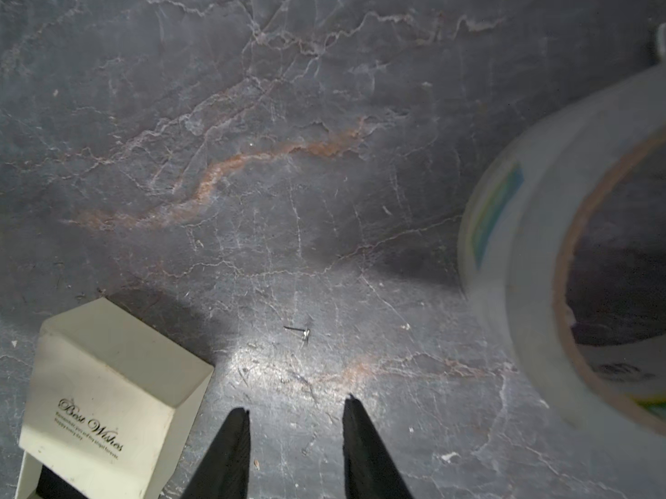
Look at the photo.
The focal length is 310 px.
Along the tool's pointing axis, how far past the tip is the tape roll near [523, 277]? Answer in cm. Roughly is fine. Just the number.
1
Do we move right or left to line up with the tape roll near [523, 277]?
right
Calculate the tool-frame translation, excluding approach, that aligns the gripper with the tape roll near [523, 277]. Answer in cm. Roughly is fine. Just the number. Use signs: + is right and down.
[6, -5]
